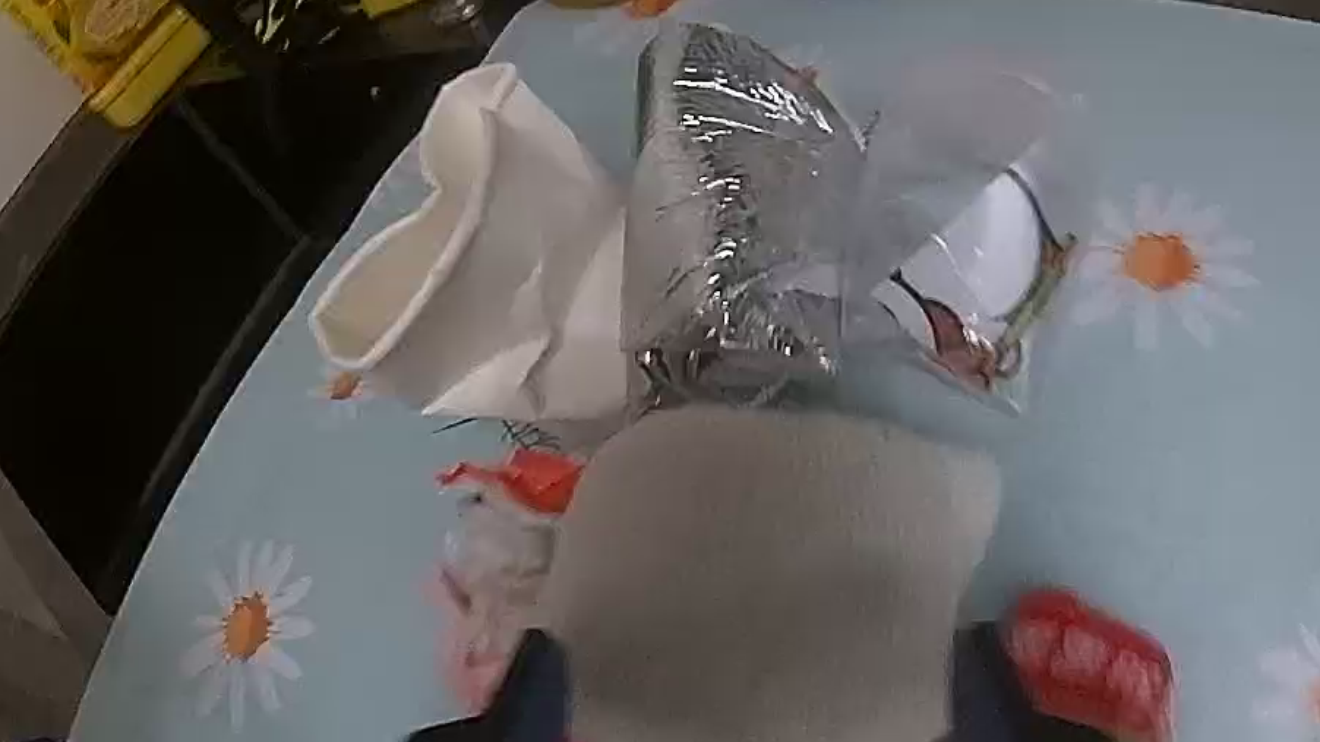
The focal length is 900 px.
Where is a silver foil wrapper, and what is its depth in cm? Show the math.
Location: (748, 161)
Opposite edges: (628, 209), (843, 227)
Size in the image = √((843 − 628)² + (227 − 209)²) = 216 px
Actual size ≈ 5.0 cm
Depth = focal length × actual size ÷ size in the image = 900 × 5.0 ÷ 216 = 20.8 cm
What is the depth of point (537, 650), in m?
0.11
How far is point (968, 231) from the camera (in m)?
0.19
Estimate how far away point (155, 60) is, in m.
0.55
